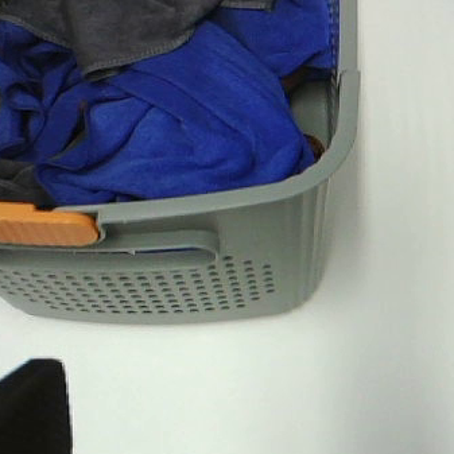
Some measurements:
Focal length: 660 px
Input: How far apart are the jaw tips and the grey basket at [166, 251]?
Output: From the fingertips, the distance to the grey basket at [166, 251] comes to 25 centimeters.
